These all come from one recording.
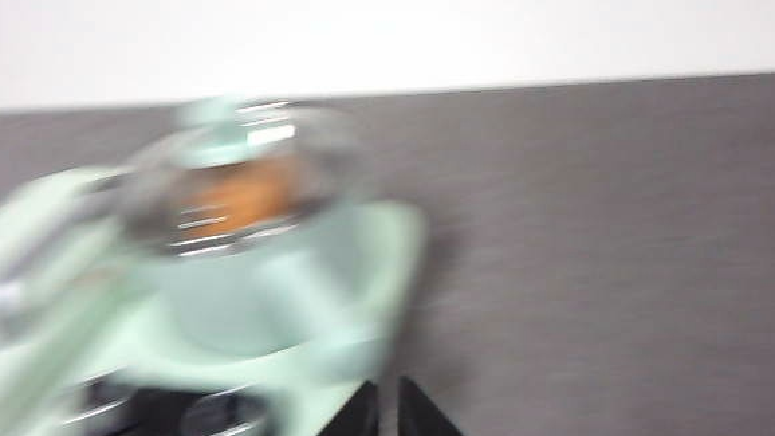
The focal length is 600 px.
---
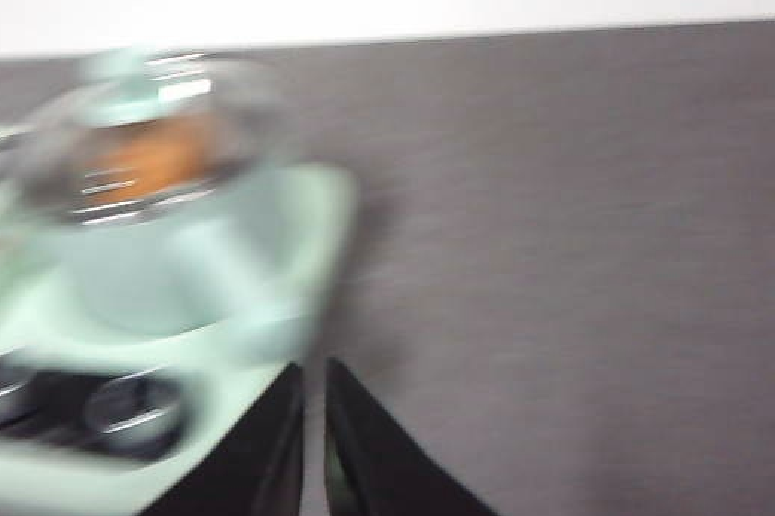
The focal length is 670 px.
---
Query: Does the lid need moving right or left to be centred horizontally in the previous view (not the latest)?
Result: right
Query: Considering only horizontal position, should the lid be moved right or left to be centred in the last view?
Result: right
